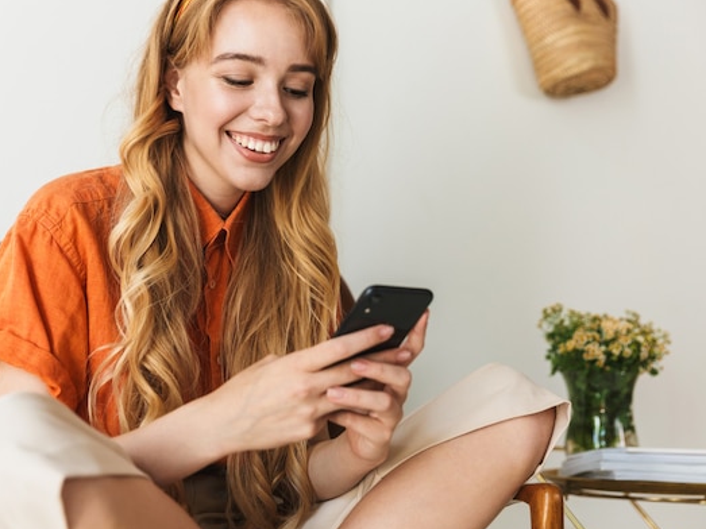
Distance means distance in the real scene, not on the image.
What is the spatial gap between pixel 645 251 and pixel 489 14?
27.4 inches

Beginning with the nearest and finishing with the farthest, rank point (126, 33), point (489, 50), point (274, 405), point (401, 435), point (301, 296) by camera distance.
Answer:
point (274, 405)
point (401, 435)
point (301, 296)
point (126, 33)
point (489, 50)

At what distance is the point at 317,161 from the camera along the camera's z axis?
5.47 ft

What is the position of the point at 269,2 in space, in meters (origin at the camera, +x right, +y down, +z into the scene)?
(-0.12, -0.38, 1.46)

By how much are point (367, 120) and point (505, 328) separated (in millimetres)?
579

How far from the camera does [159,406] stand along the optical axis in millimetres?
1346

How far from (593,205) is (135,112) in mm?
1296

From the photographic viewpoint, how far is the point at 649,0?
2.56 metres

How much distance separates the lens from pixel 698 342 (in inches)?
100

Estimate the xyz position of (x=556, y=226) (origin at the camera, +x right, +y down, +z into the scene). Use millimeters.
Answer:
(485, -92, 2435)

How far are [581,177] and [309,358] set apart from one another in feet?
5.05

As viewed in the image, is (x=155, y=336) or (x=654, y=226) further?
(x=654, y=226)

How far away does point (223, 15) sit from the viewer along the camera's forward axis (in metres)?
1.46

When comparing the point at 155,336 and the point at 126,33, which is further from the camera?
the point at 126,33

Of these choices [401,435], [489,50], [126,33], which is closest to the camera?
[401,435]

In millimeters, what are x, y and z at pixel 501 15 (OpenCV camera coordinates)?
(348, -583, 2391)

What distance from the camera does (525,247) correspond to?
2.40 metres

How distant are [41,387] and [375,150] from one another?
3.80ft

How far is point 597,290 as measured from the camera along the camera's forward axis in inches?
97.0

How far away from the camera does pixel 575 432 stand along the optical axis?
2012mm

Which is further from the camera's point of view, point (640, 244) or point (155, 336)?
point (640, 244)

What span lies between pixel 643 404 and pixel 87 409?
1.56 meters

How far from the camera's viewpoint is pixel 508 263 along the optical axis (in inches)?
93.7
